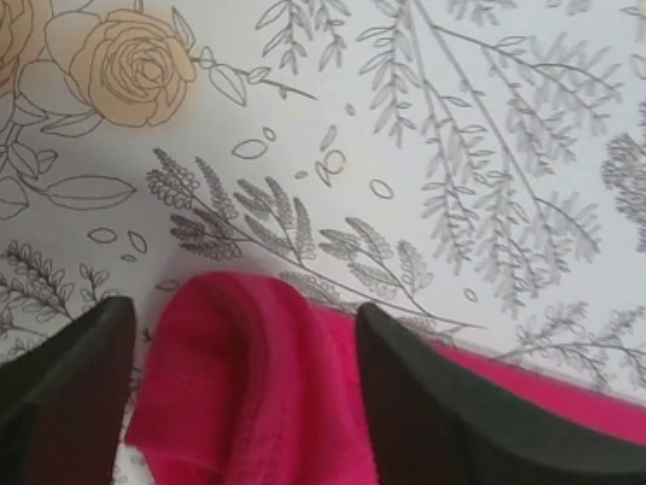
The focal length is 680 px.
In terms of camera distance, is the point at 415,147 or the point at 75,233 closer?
the point at 75,233

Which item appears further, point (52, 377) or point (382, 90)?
point (382, 90)

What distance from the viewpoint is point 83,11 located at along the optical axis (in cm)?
14.4

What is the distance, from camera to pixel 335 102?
17.4cm

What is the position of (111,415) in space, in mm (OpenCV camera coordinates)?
(-41, 34, 128)

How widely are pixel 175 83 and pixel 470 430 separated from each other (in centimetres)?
10.9

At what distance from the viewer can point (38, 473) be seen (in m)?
0.084

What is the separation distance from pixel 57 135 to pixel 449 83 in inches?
4.04

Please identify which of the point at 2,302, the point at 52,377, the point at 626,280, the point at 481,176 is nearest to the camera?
the point at 52,377

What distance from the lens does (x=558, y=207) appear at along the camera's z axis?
0.213m

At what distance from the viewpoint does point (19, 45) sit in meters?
0.140

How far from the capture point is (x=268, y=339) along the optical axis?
0.160 metres

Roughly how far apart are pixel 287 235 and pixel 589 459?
0.390 ft

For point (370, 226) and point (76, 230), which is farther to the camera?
point (370, 226)

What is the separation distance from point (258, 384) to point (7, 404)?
8.2 cm

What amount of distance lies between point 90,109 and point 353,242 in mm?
78

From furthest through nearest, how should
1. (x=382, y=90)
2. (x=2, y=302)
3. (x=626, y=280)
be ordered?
(x=626, y=280), (x=382, y=90), (x=2, y=302)

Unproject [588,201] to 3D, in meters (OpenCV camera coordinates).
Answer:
(0.080, -0.013, 0.217)

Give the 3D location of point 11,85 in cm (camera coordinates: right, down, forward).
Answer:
(-6.9, -3.5, 14.2)

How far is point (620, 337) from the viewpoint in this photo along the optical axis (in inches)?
9.45

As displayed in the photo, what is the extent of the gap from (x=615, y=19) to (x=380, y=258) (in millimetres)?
96

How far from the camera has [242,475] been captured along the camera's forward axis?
163mm

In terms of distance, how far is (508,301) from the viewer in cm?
21.6
